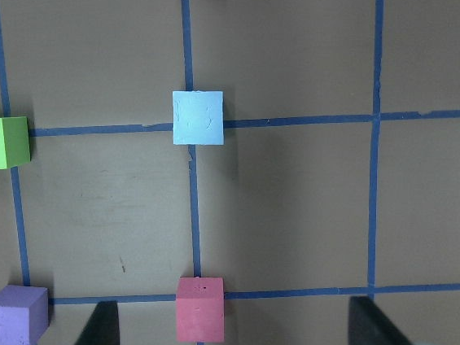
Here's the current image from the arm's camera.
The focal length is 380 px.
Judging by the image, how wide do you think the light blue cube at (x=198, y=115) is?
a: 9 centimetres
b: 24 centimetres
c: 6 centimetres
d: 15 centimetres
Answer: c
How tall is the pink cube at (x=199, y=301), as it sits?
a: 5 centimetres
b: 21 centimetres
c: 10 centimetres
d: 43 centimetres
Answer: a
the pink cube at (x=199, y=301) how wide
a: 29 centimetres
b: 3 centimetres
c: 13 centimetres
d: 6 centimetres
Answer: d
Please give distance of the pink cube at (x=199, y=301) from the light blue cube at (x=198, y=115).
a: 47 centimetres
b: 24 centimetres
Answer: b
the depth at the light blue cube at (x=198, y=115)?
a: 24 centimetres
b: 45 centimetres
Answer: b
